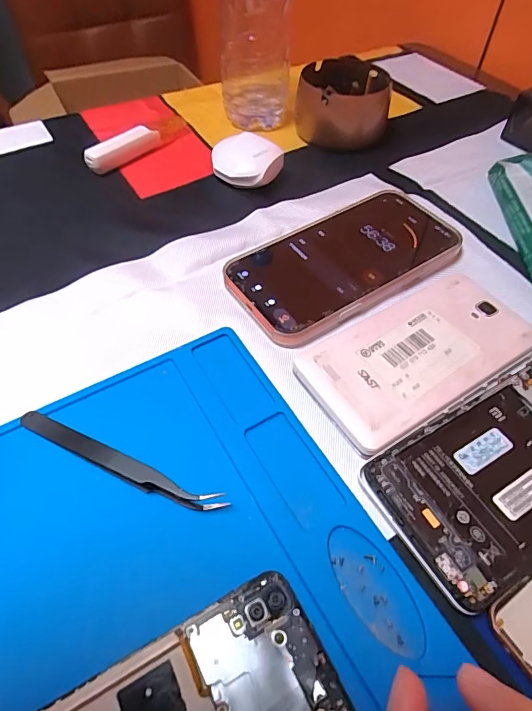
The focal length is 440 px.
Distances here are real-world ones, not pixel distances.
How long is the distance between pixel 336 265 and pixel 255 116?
0.722 ft

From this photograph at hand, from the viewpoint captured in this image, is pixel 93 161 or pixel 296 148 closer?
pixel 93 161

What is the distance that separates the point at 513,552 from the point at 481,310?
0.15m

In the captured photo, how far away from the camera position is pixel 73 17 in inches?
40.46

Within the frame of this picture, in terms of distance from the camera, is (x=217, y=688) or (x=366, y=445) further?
(x=366, y=445)

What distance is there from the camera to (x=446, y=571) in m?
0.19

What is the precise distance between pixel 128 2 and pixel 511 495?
1295mm

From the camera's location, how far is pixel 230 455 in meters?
0.23

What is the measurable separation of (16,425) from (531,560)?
258 mm

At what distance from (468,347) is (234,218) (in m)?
0.20

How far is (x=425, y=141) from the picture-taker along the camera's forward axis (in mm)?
417

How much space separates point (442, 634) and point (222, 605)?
9.1cm

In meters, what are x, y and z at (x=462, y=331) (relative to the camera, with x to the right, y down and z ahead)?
(0.120, -0.015, 0.267)

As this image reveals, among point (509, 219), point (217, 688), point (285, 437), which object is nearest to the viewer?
point (217, 688)

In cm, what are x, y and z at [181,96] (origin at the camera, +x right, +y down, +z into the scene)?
(-9.2, -28.4, 47.8)

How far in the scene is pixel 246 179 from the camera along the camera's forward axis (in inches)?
14.03

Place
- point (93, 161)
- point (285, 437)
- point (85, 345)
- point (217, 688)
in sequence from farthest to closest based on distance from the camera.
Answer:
point (93, 161)
point (85, 345)
point (285, 437)
point (217, 688)

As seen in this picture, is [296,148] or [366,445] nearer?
[366,445]

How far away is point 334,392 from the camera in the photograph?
0.787 ft

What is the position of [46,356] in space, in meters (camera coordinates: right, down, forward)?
(-0.146, 0.001, 0.293)

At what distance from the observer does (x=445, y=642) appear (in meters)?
0.18

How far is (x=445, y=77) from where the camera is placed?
52.2cm

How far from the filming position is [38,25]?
1040 millimetres
